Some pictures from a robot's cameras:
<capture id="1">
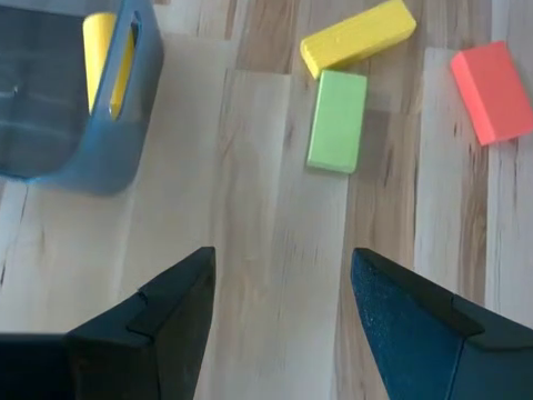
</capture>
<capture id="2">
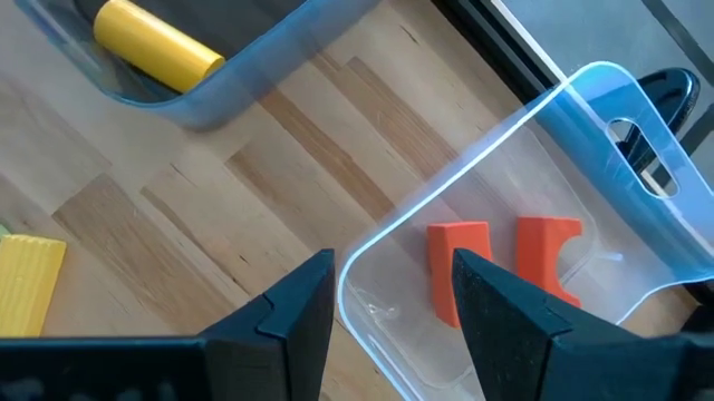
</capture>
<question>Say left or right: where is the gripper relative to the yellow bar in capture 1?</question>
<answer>left</answer>
